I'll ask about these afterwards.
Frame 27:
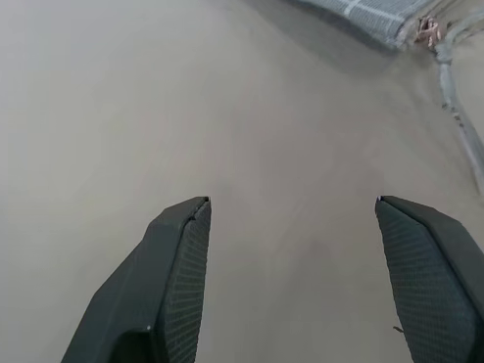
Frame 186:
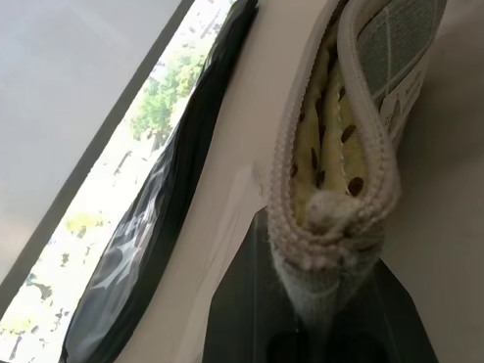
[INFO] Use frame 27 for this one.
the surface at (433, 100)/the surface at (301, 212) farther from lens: The surface at (433, 100)
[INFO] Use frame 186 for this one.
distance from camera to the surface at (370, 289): 0.065m
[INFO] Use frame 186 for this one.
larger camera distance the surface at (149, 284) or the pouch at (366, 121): The surface at (149, 284)
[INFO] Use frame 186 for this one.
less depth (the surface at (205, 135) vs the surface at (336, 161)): The surface at (336, 161)
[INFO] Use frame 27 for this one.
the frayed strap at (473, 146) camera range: 0.131m
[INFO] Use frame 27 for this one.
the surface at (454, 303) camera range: 0.062m
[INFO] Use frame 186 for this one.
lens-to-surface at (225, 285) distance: 0.069m
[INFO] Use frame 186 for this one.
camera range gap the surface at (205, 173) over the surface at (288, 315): 0.387m
